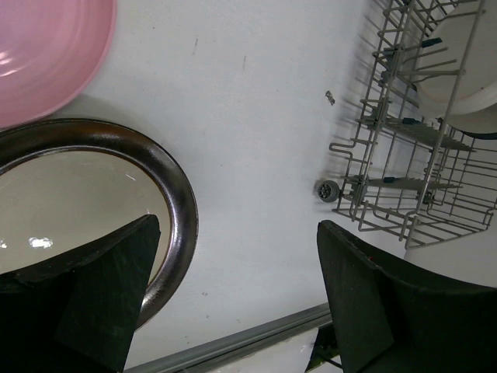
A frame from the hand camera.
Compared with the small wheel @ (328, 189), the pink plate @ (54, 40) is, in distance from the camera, closer.
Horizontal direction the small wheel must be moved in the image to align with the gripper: left.
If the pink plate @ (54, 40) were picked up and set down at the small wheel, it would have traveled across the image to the right.
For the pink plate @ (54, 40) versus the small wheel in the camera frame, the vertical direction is up.
